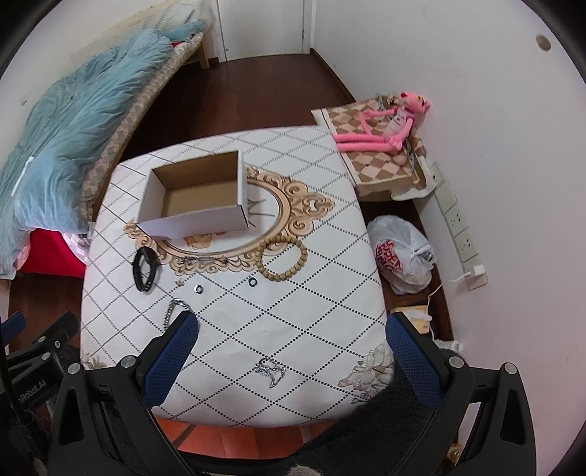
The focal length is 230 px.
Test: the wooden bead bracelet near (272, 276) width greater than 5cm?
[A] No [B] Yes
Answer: B
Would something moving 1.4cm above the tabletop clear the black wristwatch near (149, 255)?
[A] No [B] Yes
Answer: A
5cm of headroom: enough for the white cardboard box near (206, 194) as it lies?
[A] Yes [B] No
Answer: B
